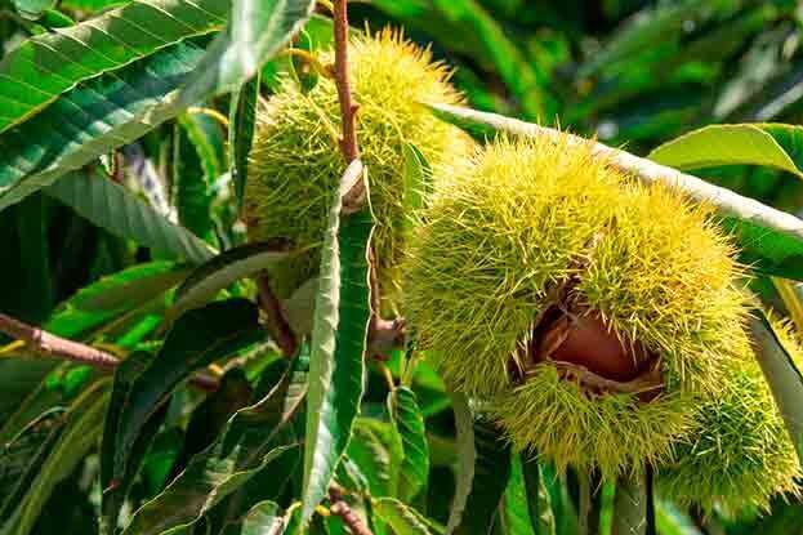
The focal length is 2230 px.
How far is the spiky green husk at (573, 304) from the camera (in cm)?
50.5
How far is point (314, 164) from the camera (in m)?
0.561
